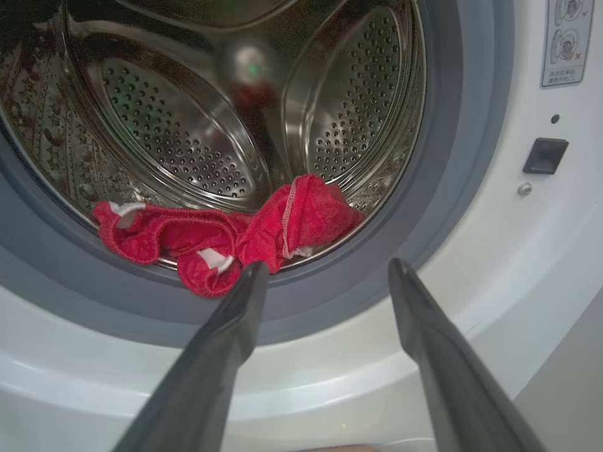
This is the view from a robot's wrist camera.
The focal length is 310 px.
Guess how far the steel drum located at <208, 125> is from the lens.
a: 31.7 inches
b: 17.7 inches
b: 17.7 inches
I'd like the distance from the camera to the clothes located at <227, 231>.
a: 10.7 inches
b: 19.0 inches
a: 10.7 inches
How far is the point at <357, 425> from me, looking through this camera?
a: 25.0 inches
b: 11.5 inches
b: 11.5 inches
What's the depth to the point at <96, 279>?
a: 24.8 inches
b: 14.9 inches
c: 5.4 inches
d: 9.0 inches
d: 9.0 inches
